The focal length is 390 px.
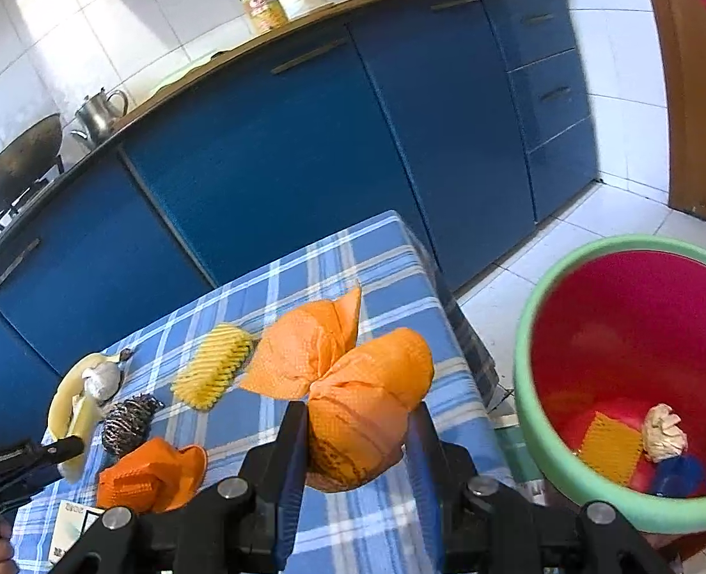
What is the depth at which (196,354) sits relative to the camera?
357 mm

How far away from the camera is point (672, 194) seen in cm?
91.7

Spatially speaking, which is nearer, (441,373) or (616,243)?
(441,373)

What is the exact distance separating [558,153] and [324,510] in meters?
1.186

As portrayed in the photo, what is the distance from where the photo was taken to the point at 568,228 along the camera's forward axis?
43.21 inches

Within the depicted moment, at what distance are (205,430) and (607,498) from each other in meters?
0.292

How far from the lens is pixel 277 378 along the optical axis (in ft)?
0.446

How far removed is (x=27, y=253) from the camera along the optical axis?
1.680 ft

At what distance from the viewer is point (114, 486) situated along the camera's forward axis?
8.49 inches

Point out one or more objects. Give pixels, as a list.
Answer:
- orange net [361, 401]

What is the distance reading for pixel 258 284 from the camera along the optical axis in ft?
1.418

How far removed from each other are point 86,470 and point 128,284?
15.92 inches

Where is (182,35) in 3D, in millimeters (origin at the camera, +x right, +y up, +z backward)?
(-493, 739, -892)

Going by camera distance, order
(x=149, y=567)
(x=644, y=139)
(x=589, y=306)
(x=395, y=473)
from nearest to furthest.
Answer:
(x=149, y=567) < (x=395, y=473) < (x=589, y=306) < (x=644, y=139)

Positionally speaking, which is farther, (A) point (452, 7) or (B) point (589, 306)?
(A) point (452, 7)

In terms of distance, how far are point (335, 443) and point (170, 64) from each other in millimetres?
1183

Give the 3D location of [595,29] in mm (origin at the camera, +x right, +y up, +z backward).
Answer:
(720, 794, -822)

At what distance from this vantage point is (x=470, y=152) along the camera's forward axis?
88.3cm
